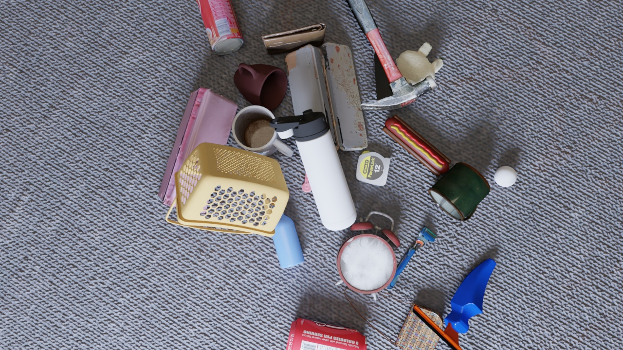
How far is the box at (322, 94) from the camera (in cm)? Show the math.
Edges: (326, 42), (346, 151)
Real size ~ 22.0 cm
Apparent size = sqrt((346 - 326)**2 + (151 - 42)**2) = 111 px
Focal length ~ 450 px
Distance from the camera = focal length * real size / apparent size = 450 * 22.0 / 111 = 89.2 cm
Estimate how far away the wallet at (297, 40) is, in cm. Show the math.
Edges: (264, 45), (325, 33)
Real size ~ 12.0 cm
Apparent size = sqrt((325 - 264)**2 + (45 - 33)**2) = 62 px
Distance from the camera = focal length * real size / apparent size = 450 * 12.0 / 62 = 87.1 cm
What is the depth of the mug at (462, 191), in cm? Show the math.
Edges: (479, 172), (443, 210)
Real size ~ 9.9 cm
Apparent size = sqrt((479 - 443)**2 + (210 - 172)**2) = 52 px
Distance from the camera = focal length * real size / apparent size = 450 * 9.9 / 52 = 85.7 cm
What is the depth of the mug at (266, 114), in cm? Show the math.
Edges: (235, 115), (292, 154)
Real size ~ 13.3 cm
Apparent size = sqrt((292 - 235)**2 + (154 - 115)**2) = 69 px
Distance from the camera = focal length * real size / apparent size = 450 * 13.3 / 69 = 86.7 cm
